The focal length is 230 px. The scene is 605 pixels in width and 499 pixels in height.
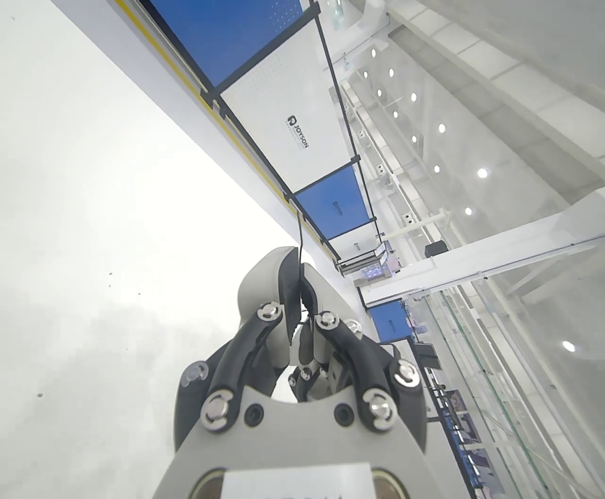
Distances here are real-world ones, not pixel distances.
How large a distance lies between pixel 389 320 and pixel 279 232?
14.974 ft

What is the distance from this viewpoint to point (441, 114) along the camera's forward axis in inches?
173.57

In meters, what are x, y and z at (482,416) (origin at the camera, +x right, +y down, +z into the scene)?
(3.744, 3.125, 4.283)

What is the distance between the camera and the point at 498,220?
157.51 inches

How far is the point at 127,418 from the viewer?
0.161 metres

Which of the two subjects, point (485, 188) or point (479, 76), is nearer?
point (479, 76)

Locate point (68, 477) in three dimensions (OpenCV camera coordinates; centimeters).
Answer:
(-14.3, 13.0, 12.1)

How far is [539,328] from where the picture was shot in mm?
3810

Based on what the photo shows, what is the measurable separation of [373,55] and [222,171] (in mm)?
7425

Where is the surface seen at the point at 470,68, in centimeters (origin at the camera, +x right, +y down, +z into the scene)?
(283.3, -329.4, 347.2)

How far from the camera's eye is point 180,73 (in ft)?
5.029

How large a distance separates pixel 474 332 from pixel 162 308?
6.164m

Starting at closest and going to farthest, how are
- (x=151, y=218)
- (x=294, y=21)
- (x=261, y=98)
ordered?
(x=151, y=218) < (x=294, y=21) < (x=261, y=98)

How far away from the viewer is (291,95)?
1.895m

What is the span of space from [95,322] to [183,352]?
82mm

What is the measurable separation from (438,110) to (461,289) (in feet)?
13.098

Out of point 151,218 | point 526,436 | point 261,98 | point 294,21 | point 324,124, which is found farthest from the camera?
point 526,436

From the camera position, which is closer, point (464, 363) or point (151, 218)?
point (151, 218)

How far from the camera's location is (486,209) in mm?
4151

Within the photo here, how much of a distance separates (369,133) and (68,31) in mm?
6816

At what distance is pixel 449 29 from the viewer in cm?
377.8

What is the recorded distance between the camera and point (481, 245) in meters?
3.732
